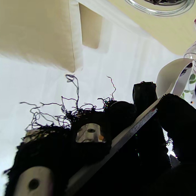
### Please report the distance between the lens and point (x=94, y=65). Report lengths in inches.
approximately 21.3 in

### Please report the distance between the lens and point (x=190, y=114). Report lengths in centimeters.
approximately 7.3 cm

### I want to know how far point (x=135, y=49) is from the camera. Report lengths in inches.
approximately 25.5 in

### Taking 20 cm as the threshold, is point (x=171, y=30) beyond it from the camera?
yes

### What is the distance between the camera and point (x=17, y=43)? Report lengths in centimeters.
approximately 40.1 cm

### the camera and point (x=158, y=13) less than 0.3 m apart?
yes

